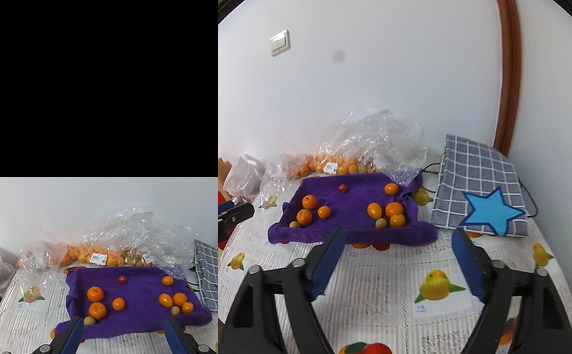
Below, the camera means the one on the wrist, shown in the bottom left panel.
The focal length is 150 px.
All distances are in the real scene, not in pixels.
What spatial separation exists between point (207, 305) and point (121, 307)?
0.25 meters

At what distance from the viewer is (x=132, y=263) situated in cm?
51.3

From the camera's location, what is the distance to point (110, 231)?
542 mm

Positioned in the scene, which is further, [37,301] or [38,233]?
[38,233]

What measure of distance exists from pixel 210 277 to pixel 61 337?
524 mm

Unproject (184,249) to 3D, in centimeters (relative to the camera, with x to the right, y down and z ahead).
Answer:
(24.1, -5.8, 43.4)

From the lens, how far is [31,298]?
1.214 feet

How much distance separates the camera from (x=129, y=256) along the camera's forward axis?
527 millimetres

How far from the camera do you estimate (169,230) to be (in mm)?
390

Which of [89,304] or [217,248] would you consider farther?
[217,248]

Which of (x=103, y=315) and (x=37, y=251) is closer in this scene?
(x=103, y=315)

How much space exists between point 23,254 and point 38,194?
0.23 metres

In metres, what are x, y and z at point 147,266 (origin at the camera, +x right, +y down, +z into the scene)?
(0.134, 0.002, 0.506)

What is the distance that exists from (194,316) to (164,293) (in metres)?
0.12

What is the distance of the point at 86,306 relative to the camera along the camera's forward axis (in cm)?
36.1

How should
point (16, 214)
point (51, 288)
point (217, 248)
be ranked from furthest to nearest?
point (217, 248) → point (16, 214) → point (51, 288)

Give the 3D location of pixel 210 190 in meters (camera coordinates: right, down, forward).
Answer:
(0.419, -0.344, 0.461)

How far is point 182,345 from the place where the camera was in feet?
0.23

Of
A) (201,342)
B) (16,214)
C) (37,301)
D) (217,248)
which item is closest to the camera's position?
(201,342)

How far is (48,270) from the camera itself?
1.453 feet

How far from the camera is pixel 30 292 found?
37.8 cm

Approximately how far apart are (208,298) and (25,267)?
0.57 m

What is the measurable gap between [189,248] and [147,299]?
0.724 ft
